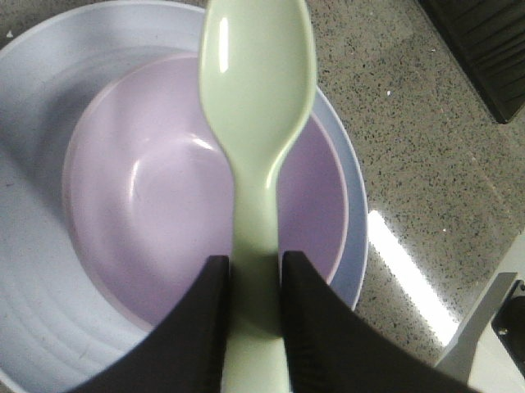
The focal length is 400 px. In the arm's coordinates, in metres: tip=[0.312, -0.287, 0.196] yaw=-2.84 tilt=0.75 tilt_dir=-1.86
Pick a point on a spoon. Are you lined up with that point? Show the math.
Spoon: at (257, 73)
Where the gripper would land, going straight down: (255, 279)
Error right in the picture ≈ -0.003 m
Error up in the picture ≈ 0.065 m
Picture right, in the arm's axes = (cos(yaw), sin(yaw)) = (cos(-2.84), sin(-2.84)) = (-0.955, -0.297)
Picture up, in the arm's axes = (-sin(yaw), cos(yaw)) = (0.297, -0.955)
Move = error right × picture right + error up × picture up = -0.003 × (-0.955, -0.297) + 0.065 × (0.297, -0.955) = (0.022, -0.061) m
New position = tip + move = (0.312, -0.287) + (0.022, -0.061) = (0.334, -0.348) m
Distance to move = √(0.022² + (-0.061)²) = 0.065 m
Lined up (within 0.02 m)? 0.065 ≥ 0.02, so no
